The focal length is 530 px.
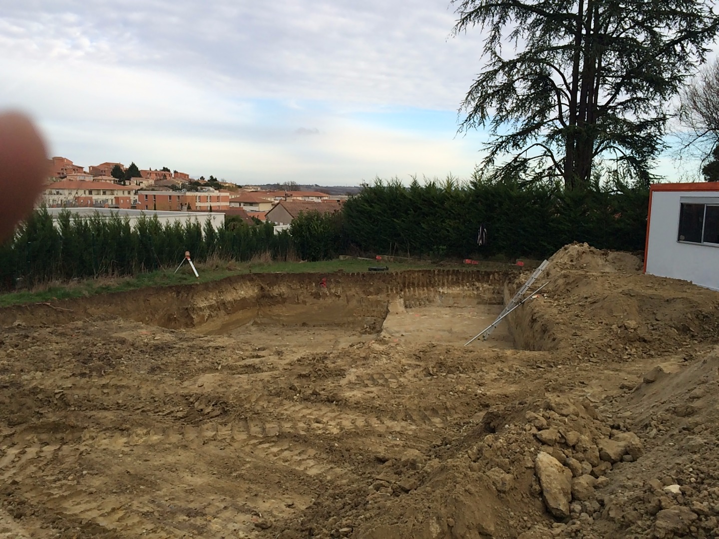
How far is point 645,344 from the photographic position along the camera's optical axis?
8.26 meters

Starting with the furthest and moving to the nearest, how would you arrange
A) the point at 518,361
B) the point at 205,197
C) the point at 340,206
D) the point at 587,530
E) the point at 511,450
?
the point at 205,197, the point at 340,206, the point at 518,361, the point at 511,450, the point at 587,530

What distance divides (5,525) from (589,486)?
4703mm

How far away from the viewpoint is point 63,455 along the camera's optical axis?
5.88 meters

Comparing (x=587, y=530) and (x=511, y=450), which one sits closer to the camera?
(x=587, y=530)

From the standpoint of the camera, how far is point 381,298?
17.1 metres

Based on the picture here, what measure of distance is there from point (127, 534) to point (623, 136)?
2078 cm

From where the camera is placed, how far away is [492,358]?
8242 millimetres

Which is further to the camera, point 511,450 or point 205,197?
point 205,197

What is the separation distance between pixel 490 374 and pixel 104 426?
5142mm

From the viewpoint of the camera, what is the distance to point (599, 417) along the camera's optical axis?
4672mm

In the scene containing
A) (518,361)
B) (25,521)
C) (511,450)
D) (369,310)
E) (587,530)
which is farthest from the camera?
(369,310)

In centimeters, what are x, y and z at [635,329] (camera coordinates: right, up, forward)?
(444, -97, 854)

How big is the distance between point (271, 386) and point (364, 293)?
9.88 m

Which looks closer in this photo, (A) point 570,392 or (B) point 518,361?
(A) point 570,392

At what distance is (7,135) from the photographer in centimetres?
107

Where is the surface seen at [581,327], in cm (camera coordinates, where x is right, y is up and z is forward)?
(385, -101, 920)

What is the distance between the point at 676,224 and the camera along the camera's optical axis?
41.6ft

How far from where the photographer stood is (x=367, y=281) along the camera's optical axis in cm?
1734

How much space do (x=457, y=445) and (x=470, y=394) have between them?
192 cm

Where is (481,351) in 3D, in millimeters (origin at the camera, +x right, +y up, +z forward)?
(1976, -1322, 8602)

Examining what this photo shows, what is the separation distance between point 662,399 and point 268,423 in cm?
424

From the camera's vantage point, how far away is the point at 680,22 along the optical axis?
1930 centimetres
